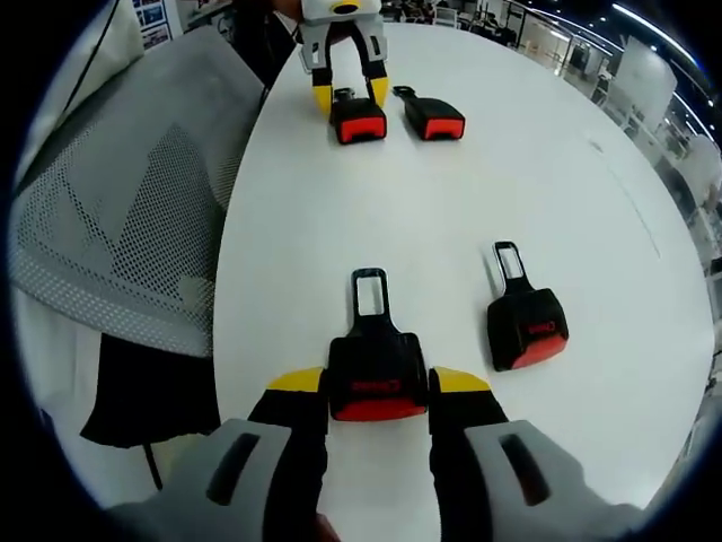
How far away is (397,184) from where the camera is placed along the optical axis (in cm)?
19.7

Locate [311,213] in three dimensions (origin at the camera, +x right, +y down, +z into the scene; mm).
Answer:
(-44, -44, 183)

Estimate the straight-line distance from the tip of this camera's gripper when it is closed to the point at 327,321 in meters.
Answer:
0.046

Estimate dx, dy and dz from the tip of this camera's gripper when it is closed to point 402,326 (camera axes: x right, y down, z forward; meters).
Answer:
(0.017, -0.027, 0.017)

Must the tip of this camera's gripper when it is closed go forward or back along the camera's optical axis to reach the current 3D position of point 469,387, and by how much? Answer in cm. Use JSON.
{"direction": "back", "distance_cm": 4.1}

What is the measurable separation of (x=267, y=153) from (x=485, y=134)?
0.264 meters

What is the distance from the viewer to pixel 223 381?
0.408 feet

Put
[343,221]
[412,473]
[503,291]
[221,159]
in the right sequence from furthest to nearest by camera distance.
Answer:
[221,159] → [343,221] → [503,291] → [412,473]

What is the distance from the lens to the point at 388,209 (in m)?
0.184

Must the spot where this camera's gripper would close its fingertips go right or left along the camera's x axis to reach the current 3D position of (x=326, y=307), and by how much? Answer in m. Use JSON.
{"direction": "left", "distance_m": 0.030}

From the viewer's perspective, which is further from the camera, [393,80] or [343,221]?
[393,80]

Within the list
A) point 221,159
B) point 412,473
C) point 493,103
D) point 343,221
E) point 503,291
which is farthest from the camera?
point 493,103

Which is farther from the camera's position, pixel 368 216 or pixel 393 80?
pixel 393 80

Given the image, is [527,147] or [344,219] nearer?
[344,219]

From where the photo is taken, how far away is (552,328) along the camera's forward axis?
110mm

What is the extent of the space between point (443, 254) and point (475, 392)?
0.104 meters

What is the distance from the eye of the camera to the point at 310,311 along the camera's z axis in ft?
0.483

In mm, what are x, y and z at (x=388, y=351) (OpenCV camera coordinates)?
(11, 42, 118)

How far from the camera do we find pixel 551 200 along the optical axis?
19.6cm

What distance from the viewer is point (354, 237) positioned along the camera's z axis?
0.172m

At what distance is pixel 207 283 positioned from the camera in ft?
0.550

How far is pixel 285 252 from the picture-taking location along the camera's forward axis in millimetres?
167

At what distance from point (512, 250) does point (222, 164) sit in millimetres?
313

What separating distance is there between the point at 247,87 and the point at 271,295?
0.371 metres

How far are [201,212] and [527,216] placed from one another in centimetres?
30.9

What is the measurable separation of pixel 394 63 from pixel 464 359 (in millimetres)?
574

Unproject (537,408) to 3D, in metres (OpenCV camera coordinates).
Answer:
(0.115, 0.094, 0.112)
